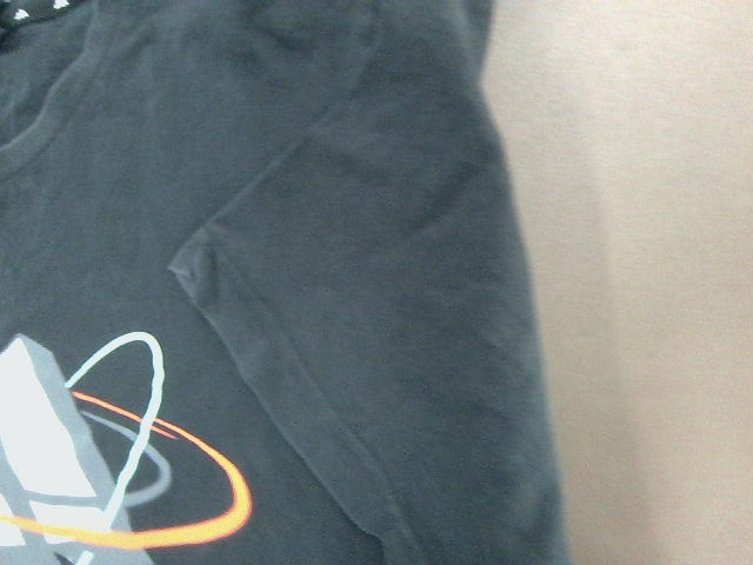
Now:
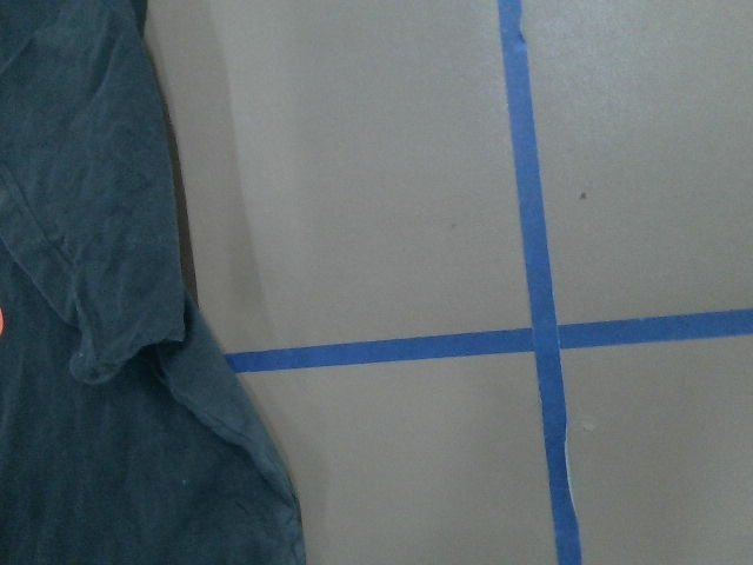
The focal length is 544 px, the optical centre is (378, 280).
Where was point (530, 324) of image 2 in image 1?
out of view
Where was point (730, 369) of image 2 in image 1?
out of view
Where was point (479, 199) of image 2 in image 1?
out of view
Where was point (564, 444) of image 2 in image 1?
out of view
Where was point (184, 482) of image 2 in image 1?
out of view
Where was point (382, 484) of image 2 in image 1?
out of view
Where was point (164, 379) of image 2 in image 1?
out of view
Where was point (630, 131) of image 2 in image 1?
out of view
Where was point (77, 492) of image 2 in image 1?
out of view
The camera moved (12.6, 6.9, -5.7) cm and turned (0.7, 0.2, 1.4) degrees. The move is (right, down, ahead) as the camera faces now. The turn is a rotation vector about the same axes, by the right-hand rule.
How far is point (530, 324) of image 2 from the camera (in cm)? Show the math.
In image 1: out of view, so can't triangulate
Depth by eye ≈ 22.8 cm
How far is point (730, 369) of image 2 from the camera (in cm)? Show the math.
In image 1: out of view, so can't triangulate
Depth by eye ≈ 20.8 cm
